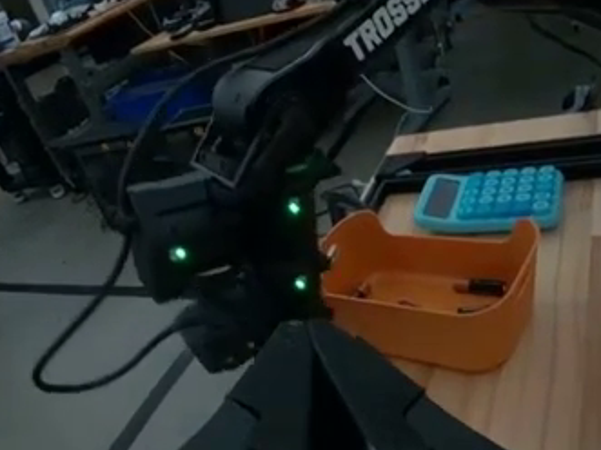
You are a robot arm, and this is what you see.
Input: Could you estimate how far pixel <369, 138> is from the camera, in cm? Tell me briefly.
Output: Measured from the camera, pixel <369, 138> is 302.4 cm away.
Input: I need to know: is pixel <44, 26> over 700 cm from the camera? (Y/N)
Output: N
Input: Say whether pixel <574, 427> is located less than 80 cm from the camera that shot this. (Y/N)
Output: Y
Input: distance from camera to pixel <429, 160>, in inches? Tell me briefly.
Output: Looking through the camera, pixel <429, 160> is about 32.8 in away.
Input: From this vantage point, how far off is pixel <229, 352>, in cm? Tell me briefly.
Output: Pixel <229, 352> sits 39.3 cm from the camera.
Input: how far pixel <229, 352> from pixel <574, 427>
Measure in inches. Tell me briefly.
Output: Pixel <229, 352> and pixel <574, 427> are 10.3 in apart.
